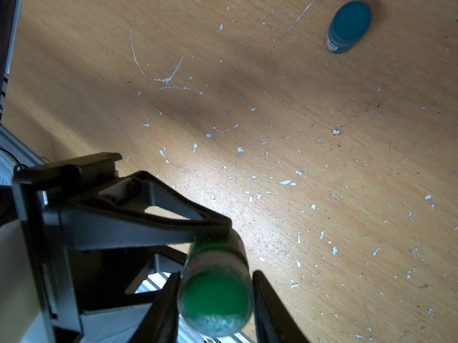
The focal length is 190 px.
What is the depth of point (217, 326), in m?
0.08
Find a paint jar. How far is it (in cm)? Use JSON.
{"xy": [349, 25], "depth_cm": 18.5}
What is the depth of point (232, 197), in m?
0.28
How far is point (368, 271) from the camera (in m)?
0.25
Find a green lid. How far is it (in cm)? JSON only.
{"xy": [216, 300], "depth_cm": 7.7}
